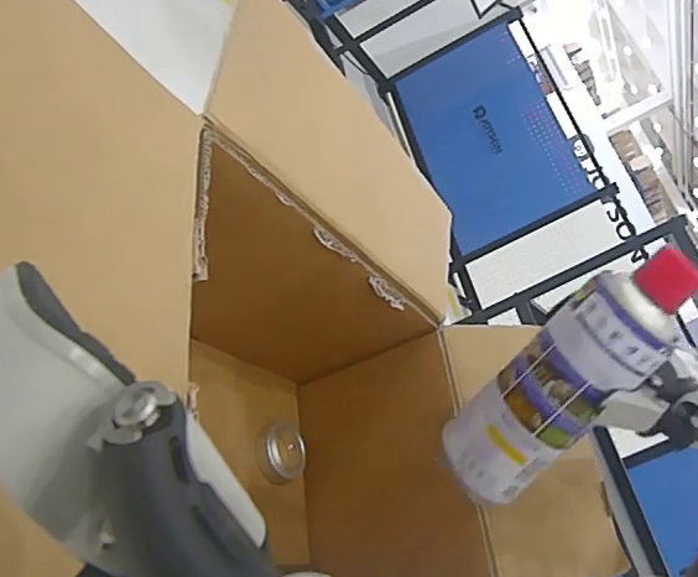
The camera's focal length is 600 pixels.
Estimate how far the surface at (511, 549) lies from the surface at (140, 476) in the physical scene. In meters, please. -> roughly 0.433 m
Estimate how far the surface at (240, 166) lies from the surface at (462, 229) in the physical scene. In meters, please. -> roughly 3.216 m
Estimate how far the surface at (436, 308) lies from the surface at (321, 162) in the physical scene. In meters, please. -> roughly 0.172 m
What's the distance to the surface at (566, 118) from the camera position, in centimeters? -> Roughly 329.2 cm.
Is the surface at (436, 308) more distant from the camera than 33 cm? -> yes
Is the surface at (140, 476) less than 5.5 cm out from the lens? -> no
